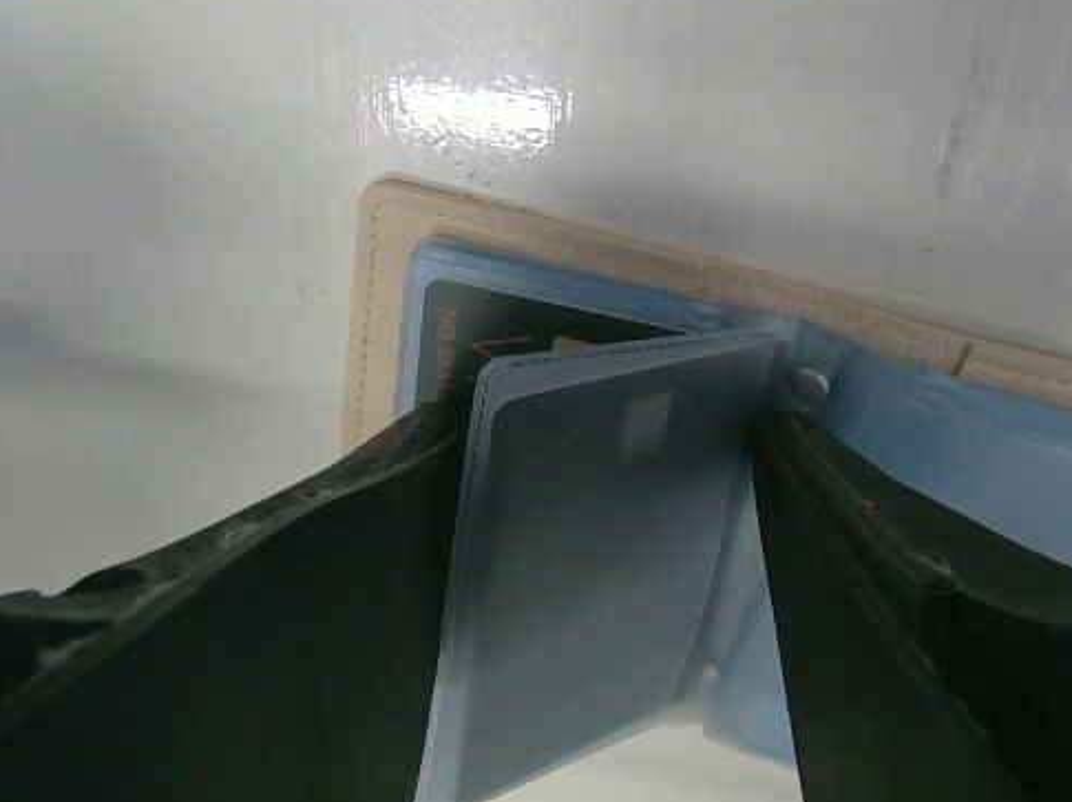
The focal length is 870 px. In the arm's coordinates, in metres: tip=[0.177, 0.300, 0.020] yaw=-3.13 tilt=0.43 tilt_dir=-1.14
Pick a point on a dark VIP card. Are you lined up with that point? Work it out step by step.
Dark VIP card: at (471, 323)
Spot straight below the gripper: (611, 424)
Offset right in the image ≈ -0.024 m
Offset up in the image ≈ 0.017 m
Image right, in the arm's axes = (cos(yaw), sin(yaw)) = (cos(-3.13), sin(-3.13)) = (-1.000, -0.012)
Image up, in the arm's axes = (-sin(yaw), cos(yaw)) = (0.012, -1.000)
Move = offset right × image right + offset up × image up = -0.024 × (-1.000, -0.012) + 0.017 × (0.012, -1.000) = (0.024, -0.017) m
Goal = tip + move = (0.177, 0.300) + (0.024, -0.017) = (0.201, 0.283) m
Length of the move = √(0.024² + (-0.017)²) = 0.029 m
Lined up (within 0.02 m)? 0.029 ≥ 0.02, so no
